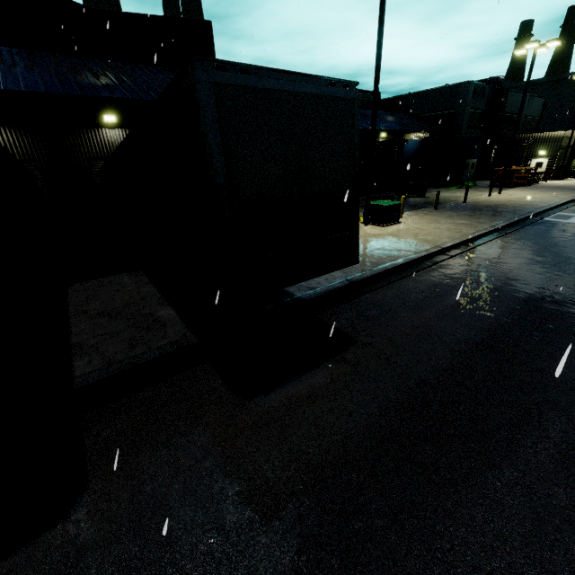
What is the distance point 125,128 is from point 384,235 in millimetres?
14440

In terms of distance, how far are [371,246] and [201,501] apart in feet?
33.3

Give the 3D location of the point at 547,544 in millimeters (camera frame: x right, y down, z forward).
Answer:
(2601, 2565, 2875)

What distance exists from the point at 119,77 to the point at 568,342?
17.2 metres

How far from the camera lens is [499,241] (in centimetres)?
1248

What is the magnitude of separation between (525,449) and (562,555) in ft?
3.91

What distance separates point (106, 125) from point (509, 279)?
18.9 metres

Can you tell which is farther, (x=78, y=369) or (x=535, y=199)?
(x=535, y=199)

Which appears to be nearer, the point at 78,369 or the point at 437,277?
the point at 78,369

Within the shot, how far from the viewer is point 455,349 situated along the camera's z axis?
575 centimetres

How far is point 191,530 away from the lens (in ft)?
10.1

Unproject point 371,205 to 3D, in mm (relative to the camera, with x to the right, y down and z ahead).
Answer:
(4319, -4227, 14781)

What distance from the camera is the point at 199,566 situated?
9.23ft

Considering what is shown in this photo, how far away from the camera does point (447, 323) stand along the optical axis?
662cm

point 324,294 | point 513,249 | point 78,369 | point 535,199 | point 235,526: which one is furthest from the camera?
point 535,199

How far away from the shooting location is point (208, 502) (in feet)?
10.9

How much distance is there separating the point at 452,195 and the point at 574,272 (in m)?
18.8

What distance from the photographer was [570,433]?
13.0ft

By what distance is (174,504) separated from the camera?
3.33 m

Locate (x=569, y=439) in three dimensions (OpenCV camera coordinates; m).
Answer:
(3.81, 2.06, 3.89)

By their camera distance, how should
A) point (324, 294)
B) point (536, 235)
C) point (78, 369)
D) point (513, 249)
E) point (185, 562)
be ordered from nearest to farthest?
point (185, 562) → point (78, 369) → point (324, 294) → point (513, 249) → point (536, 235)

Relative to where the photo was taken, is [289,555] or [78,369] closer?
[289,555]

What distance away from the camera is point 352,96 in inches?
172
